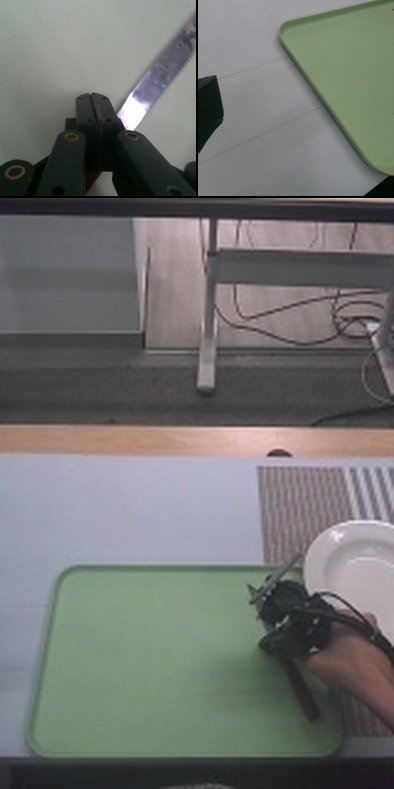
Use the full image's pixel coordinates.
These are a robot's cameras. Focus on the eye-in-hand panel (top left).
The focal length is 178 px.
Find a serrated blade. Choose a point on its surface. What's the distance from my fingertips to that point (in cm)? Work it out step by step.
Where the fingertips would meet: pixel (87, 111), depth ≈ 11.2 cm
Serrated blade: pixel (163, 73), depth ≈ 11.0 cm
Ahead = object depth - fingertip depth = 11.0 - 11.2 = -0.2 cm
Right of the fingertips ≈ 4.7 cm
Down from the fingertips ≈ -2.3 cm
Distance = √(ahead² + right² + down²) = √((-0.2)² + 4.7² + (-2.3)²) = 5.2 cm
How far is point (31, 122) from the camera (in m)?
0.113
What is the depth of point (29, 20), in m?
0.116
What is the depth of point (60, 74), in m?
0.113
